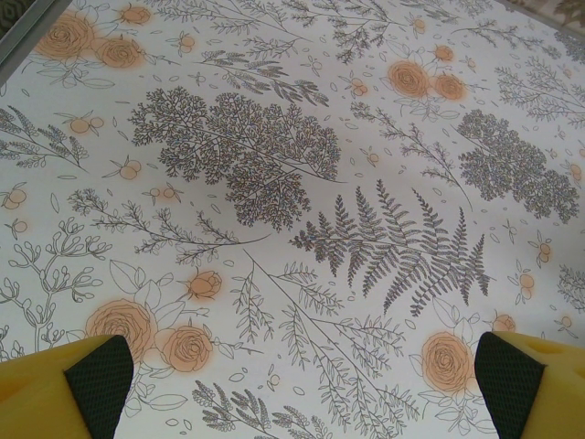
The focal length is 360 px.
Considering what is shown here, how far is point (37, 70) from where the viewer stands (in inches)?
9.80

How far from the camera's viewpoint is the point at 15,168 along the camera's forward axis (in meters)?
0.23

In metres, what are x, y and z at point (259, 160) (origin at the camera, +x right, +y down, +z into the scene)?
(-0.027, -0.044, 0.264)

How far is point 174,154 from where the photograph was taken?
9.90 inches

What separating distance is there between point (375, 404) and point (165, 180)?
20.4 cm

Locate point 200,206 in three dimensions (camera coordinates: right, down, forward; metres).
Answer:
(-0.065, -0.009, 0.244)

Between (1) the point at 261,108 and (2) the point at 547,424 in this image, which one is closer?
(2) the point at 547,424

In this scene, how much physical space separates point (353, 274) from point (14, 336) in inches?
8.19

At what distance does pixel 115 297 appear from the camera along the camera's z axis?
8.48 inches

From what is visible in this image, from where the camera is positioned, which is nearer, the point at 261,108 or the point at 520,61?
the point at 261,108

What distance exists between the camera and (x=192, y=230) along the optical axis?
0.24 meters

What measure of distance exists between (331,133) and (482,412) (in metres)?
0.23

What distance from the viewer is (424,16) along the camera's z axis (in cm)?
35.2

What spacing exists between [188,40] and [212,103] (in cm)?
6.1

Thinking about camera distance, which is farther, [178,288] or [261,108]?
[261,108]

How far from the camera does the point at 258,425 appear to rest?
0.21 metres

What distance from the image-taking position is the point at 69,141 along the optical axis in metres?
0.24
